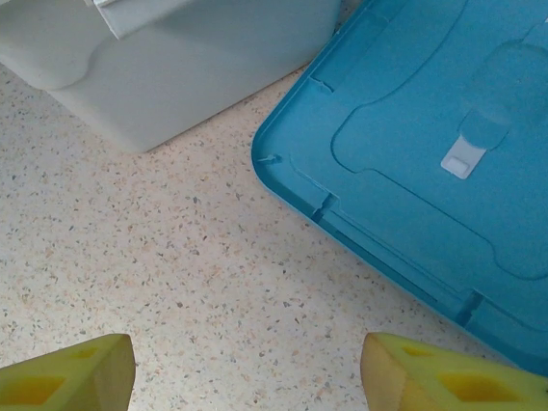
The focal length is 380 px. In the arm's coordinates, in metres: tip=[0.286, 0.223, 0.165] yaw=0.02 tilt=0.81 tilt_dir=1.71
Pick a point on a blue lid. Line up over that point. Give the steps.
Blue lid: at (407, 141)
Going straight down, the gripper lands at: (277, 350)
Error right in the picture ≈ 0.095 m
Error up in the picture ≈ 0.134 m
Picture right, in the arm's axes = (cos(yaw), sin(yaw)) = (cos(0.02), sin(0.02)) = (1.000, 0.020)
Picture up, in the arm's axes = (-sin(yaw), cos(yaw)) = (-0.020, 1.000)
Move = error right × picture right + error up × picture up = 0.095 × (1.000, 0.020) + 0.134 × (-0.020, 1.000) = (0.092, 0.136) m
Target = tip + move = (0.286, 0.223) + (0.092, 0.136) = (0.378, 0.359) m
Length of the move = √(0.092² + 0.136²) = 0.164 m
Lined up to begin with (within 0.02 m)? 0.164 ≥ 0.02, so no
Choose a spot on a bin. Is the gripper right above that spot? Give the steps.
Bin: at (144, 56)
Going straight down, the gripper lands at: (277, 350)
Error right in the picture ≈ -0.059 m
Error up in the picture ≈ 0.145 m
Picture right, in the arm's axes = (cos(yaw), sin(yaw)) = (cos(0.02), sin(0.02)) = (1.000, 0.020)
Picture up, in the arm's axes = (-sin(yaw), cos(yaw)) = (-0.020, 1.000)
Move = error right × picture right + error up × picture up = -0.059 × (1.000, 0.020) + 0.145 × (-0.020, 1.000) = (-0.062, 0.144) m
Target = tip + move = (0.286, 0.223) + (-0.062, 0.144) = (0.224, 0.367) m
Length of the move = √((-0.062)² + 0.144²) = 0.157 m
Lined up (within 0.02 m)? 0.157 ≥ 0.02, so no
